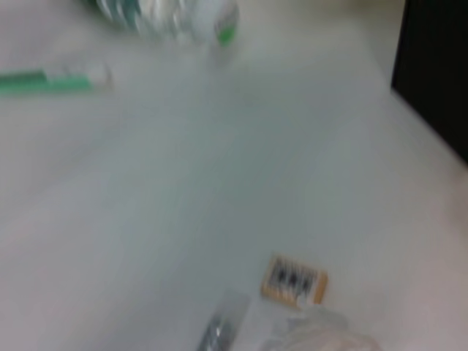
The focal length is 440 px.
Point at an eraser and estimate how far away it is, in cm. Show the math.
Position in the image: (294, 280)
Opposite edges: (265, 273), (323, 295)
Size in pixels = √((323 − 265)² + (295 − 273)²) = 62 px
Physical size ≈ 3.3 cm
Distance from the camera = focal length × physical size ÷ size in pixels = 440 × 3.3 ÷ 62 = 23.4 cm
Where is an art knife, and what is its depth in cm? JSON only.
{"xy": [52, 81], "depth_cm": 33.1}
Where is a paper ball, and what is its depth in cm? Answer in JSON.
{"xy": [322, 334], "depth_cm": 23.5}
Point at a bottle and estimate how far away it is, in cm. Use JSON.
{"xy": [168, 11], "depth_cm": 30.7}
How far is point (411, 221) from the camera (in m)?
0.254
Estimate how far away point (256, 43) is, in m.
0.331
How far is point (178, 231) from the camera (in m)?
0.278
